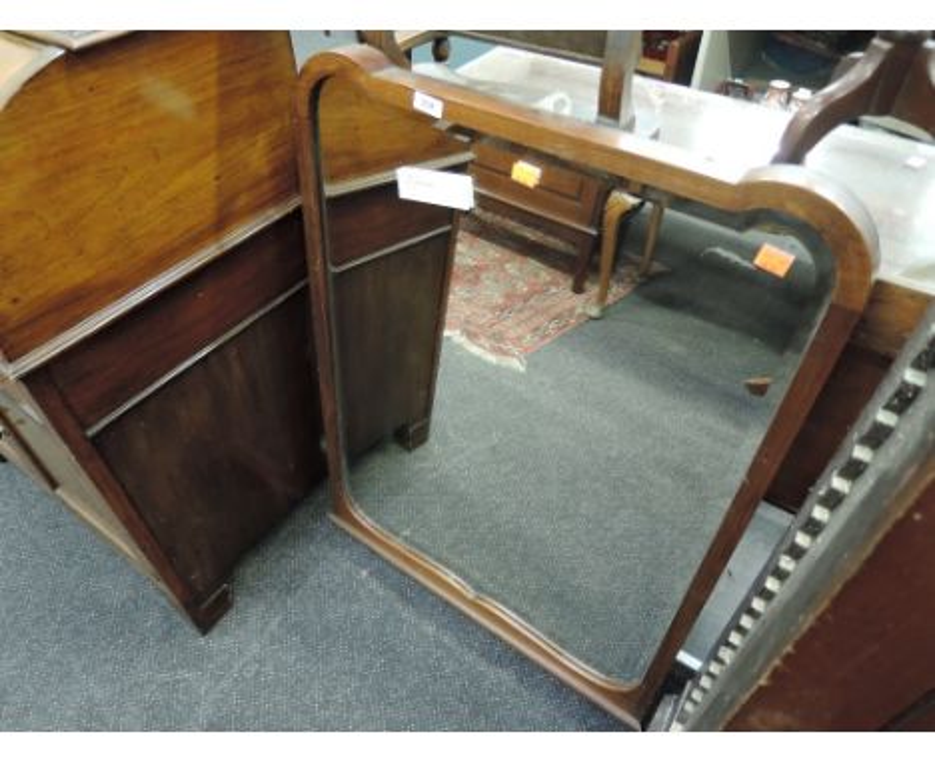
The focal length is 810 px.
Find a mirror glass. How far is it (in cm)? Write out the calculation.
Position in the image: (580, 419)
Edges: (416, 551), (804, 235)
Span in the image = √((804 − 416)² + (551 − 235)²) = 500 px
Real span ≈ 64.4 cm
Distance = focal length × real span ÷ span in the image = 810 × 64.4 ÷ 500 = 104.3 cm
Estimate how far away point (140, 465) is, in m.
0.706
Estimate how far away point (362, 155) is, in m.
0.722
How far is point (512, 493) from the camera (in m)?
1.006
